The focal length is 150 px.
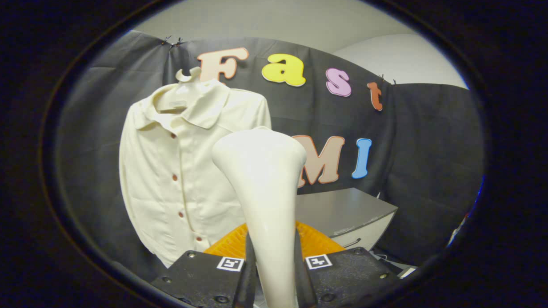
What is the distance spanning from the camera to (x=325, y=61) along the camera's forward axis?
0.693 meters

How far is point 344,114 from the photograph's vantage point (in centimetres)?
76.9

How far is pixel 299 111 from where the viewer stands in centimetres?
70.0

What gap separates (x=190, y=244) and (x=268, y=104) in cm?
69.7

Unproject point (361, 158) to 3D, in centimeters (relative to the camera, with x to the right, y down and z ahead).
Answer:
(58.5, 2.6, 85.1)

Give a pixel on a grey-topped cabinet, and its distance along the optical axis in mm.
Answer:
(343, 211), 448 mm

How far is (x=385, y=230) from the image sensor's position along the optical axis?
0.423 metres

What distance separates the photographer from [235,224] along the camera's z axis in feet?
0.951

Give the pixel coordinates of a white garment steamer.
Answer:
(265, 186)

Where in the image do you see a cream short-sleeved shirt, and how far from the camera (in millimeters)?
(174, 172), 262 millimeters

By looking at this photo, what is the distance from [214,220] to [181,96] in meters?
0.340

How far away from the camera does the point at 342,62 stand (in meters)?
0.722

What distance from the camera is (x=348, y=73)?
0.741 metres

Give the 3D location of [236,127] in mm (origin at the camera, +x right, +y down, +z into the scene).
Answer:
(-78, -65, 294)

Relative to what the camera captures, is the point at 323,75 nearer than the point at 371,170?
Yes

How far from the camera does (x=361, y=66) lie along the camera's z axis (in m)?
0.763

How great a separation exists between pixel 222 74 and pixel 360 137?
0.901m

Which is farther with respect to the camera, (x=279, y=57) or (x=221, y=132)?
(x=279, y=57)

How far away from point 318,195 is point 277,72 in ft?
2.385

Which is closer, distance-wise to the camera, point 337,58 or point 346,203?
point 346,203

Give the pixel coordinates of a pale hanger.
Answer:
(190, 79)
